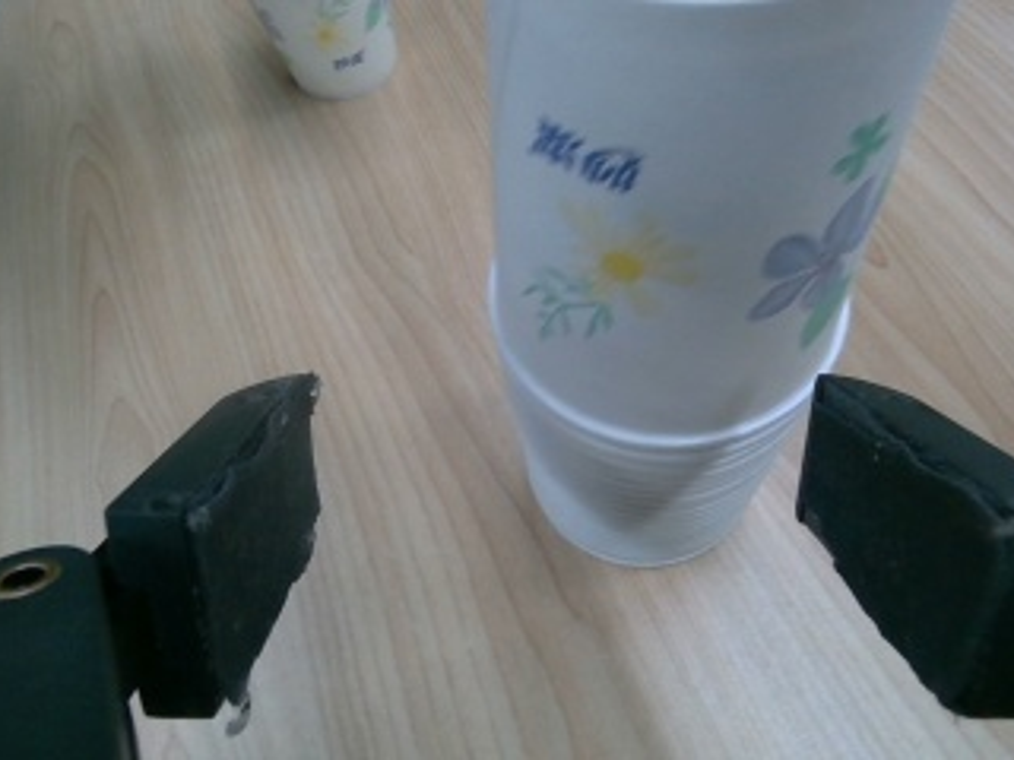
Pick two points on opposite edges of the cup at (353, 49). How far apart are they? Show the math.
Physical size ~ 5.2 cm
Edge pixels: (280, 49), (394, 49)
Size in pixels = 394 - 280 = 114 px
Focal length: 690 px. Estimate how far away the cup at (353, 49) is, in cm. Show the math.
Depth = focal length * physical size / size in pixels = 690 * 5.2 / 114 = 31.5 cm
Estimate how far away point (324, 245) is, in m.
0.291
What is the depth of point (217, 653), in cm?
6.9
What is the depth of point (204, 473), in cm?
7.0
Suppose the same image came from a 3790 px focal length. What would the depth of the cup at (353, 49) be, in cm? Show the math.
Depth = focal length * physical size / size in pixels = 3790 * 5.2 / 114 = 172.9 cm
